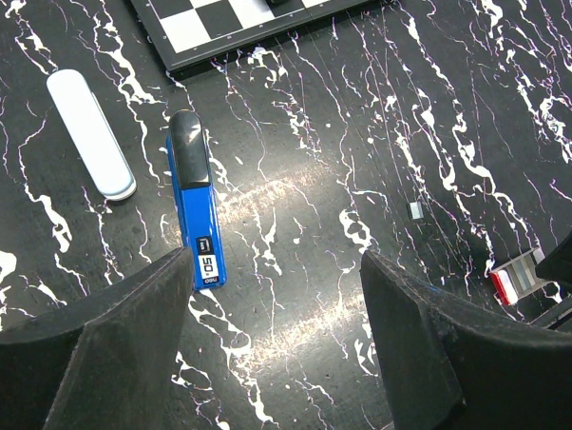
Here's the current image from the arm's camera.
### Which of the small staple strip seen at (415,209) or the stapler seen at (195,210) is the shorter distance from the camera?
The stapler

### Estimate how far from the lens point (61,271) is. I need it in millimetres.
About 308mm

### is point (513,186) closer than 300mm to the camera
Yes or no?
No

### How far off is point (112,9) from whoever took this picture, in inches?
About 13.9in

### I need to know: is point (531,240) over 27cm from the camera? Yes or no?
Yes

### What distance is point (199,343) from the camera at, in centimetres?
About 32.5cm

